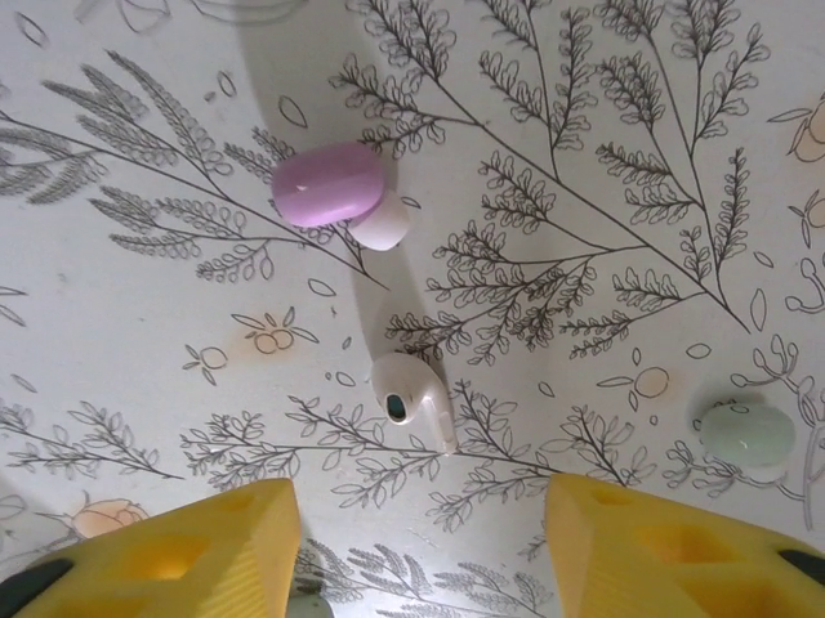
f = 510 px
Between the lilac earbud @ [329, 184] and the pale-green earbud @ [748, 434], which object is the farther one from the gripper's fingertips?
pale-green earbud
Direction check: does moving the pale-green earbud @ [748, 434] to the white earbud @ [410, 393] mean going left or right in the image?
left
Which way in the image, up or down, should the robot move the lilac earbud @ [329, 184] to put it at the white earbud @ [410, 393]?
down
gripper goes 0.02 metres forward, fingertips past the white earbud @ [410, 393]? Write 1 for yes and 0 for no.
0
